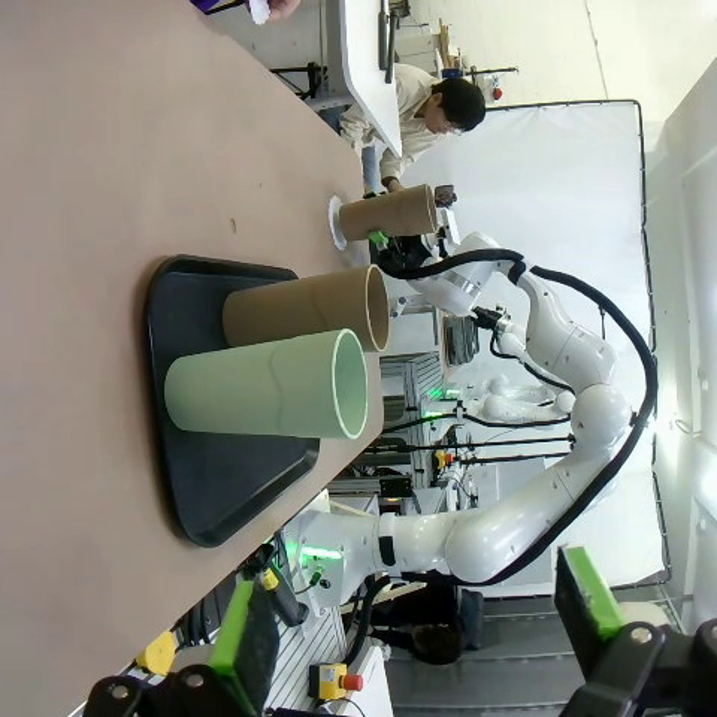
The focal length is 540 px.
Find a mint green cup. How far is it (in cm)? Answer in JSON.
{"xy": [299, 387], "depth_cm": 38.6}
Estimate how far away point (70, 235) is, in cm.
31.2
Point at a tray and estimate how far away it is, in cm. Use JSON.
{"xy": [223, 478], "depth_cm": 51.0}
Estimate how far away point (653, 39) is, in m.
3.39
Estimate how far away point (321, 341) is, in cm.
39.9
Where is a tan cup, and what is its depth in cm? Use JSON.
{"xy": [342, 299], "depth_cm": 49.4}
